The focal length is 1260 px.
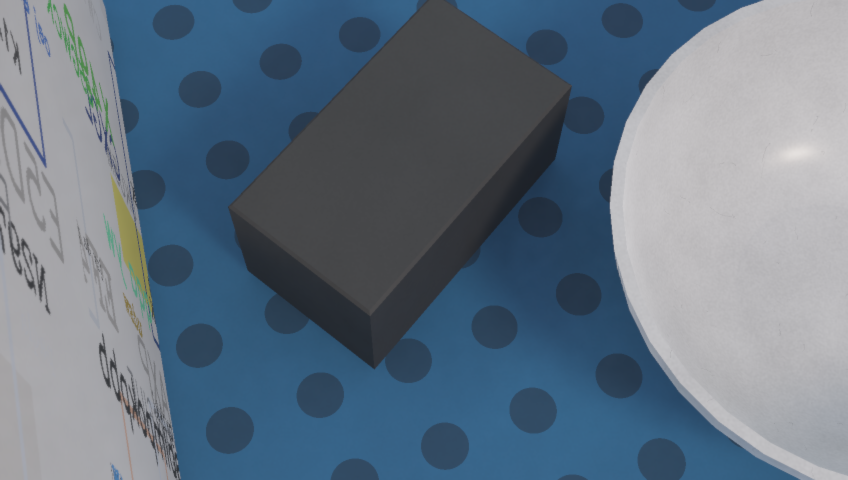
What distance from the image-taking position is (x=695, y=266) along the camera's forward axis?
33.5 centimetres

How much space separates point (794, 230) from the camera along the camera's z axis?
1.124 ft

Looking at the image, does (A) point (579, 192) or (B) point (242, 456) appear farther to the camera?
(A) point (579, 192)

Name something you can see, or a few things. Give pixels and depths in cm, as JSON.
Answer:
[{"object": "box", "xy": [401, 178], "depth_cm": 30.5}]

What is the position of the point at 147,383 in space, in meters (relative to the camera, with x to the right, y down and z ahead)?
(-0.065, 0.034, 0.293)

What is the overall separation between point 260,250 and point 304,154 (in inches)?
1.06

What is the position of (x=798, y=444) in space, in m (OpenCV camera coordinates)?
(0.091, 0.050, 0.305)

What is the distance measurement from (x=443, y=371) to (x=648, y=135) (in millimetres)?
81

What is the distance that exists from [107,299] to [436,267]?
0.09m

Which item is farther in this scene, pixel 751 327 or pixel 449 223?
pixel 751 327

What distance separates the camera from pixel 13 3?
0.23 m

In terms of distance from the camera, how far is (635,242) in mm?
313

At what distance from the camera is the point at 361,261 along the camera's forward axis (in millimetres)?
297

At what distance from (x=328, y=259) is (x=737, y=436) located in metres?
0.10

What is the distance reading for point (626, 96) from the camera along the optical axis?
364mm

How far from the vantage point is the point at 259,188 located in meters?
0.30

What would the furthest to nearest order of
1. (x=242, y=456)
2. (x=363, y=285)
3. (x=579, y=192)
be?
(x=579, y=192)
(x=242, y=456)
(x=363, y=285)

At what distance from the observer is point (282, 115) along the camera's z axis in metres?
0.36
